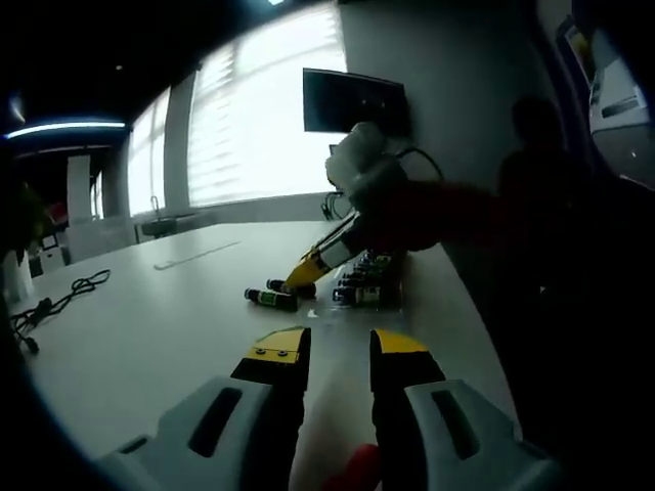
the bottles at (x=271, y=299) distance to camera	247 millimetres
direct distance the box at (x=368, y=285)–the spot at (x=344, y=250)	57 millimetres
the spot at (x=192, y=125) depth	1914 millimetres
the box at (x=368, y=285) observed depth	249 millimetres
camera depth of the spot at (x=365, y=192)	208 millimetres
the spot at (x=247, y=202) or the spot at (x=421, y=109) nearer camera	the spot at (x=421, y=109)
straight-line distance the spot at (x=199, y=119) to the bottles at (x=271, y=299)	2672 millimetres
